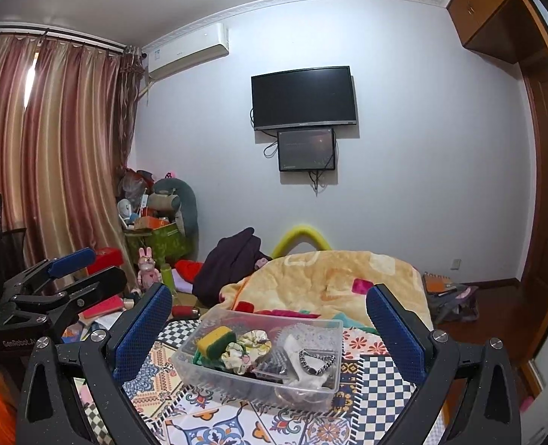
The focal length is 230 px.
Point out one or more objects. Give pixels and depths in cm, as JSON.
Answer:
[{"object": "bin", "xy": [237, 381], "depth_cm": 27.1}]

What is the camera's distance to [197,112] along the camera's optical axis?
5.767 ft

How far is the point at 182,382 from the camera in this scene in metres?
0.324

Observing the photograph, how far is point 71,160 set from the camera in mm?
1266

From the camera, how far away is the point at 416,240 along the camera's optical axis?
59.05 inches

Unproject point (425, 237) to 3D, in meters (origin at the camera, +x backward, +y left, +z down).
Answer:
(-1.471, -1.130, 0.109)

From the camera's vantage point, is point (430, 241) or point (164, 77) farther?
point (164, 77)

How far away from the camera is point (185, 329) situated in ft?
1.569

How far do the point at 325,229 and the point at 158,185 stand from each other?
1.475m

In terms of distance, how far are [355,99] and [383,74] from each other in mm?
312

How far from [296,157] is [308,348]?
1341 millimetres

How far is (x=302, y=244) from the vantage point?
175.1 cm

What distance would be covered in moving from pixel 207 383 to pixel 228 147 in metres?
1.705

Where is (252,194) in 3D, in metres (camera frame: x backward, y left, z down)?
(-1.782, 0.163, -0.217)

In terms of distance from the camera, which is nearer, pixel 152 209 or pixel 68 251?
pixel 68 251

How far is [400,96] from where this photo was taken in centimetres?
129.6

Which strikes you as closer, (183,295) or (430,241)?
(183,295)

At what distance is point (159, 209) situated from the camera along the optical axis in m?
1.804
